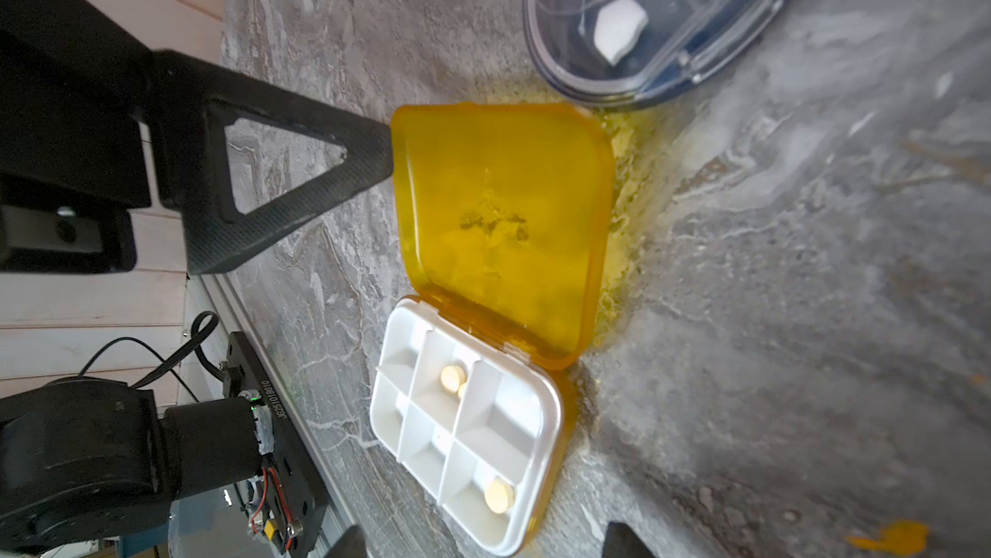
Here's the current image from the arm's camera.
1. How far must you still advance to be level with the white tray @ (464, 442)?
Along the gripper's pointing direction, the white tray lies ahead of the fingertips by 0.047 m.
2. What left-right shift would put the TCP in line with the white tray?
The side-to-side move that centers the gripper on the white tray is 0.011 m to the left.
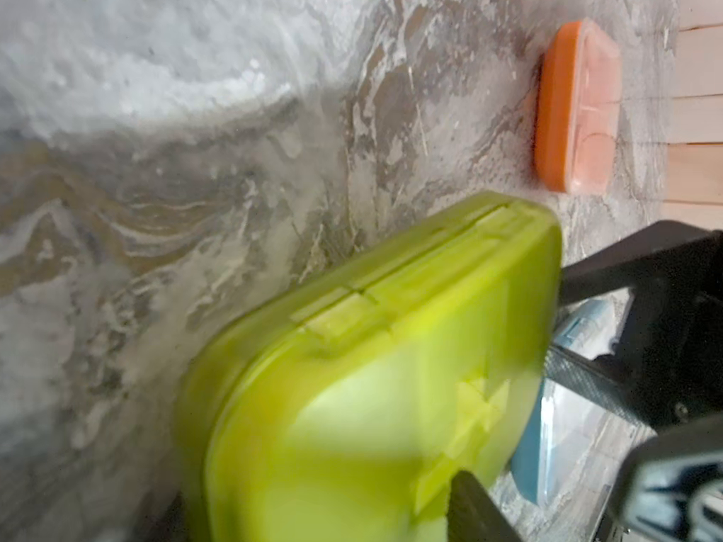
3. How far must you still advance to be level with the orange pillbox?
Along the gripper's pointing direction, the orange pillbox lies ahead of the fingertips by 0.135 m.
4. What left-right shift would put the TCP in line with the orange pillbox?
The side-to-side move that centers the gripper on the orange pillbox is 0.102 m to the right.
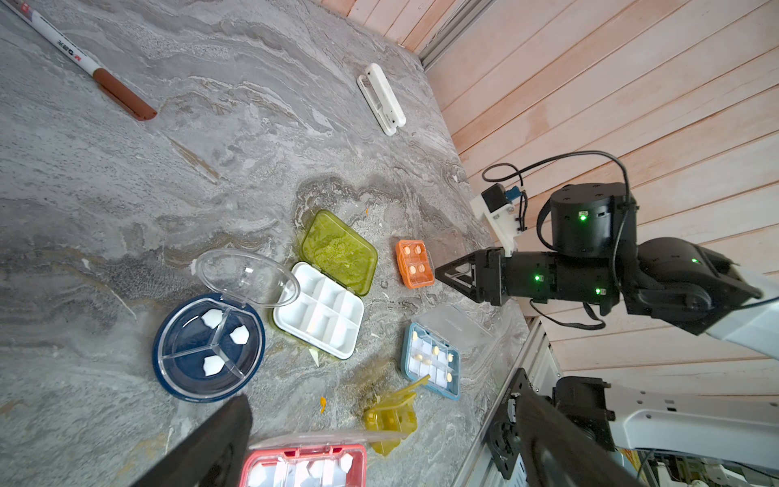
5. How far must you still advance to be level with the orange pillbox?
Along the gripper's pointing direction, the orange pillbox lies ahead of the fingertips by 0.293 m.
6. What left-right shift would put the TCP in line with the orange pillbox?
The side-to-side move that centers the gripper on the orange pillbox is 0.049 m to the right.
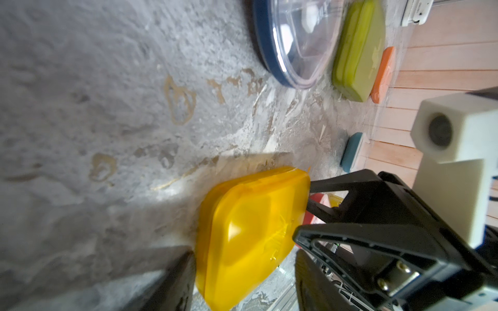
7. How far must you still advance to be level with the lid @ (298, 26)?
Along the gripper's pointing direction, the lid @ (298, 26) lies ahead of the fingertips by 0.049 m.
8. What left-right shift would put the TCP in line with the lid @ (298, 26)?
The side-to-side move that centers the gripper on the lid @ (298, 26) is 0.028 m to the right.
